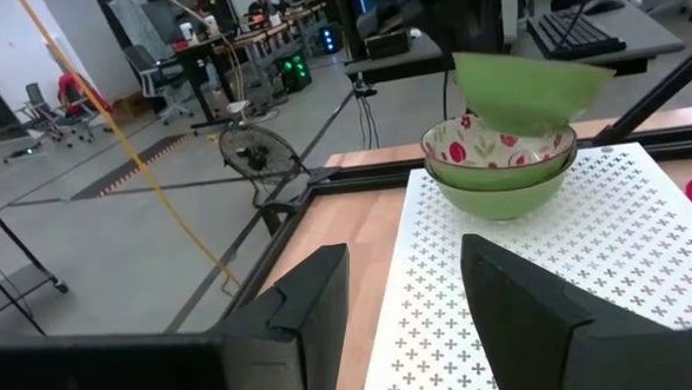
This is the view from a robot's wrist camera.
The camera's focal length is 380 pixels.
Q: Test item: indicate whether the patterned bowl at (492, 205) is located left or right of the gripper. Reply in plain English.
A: Looks like right.
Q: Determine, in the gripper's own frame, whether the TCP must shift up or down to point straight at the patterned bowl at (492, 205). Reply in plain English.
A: It's down in the gripper's frame.
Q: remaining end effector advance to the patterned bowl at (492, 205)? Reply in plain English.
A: 0.172 meters more.
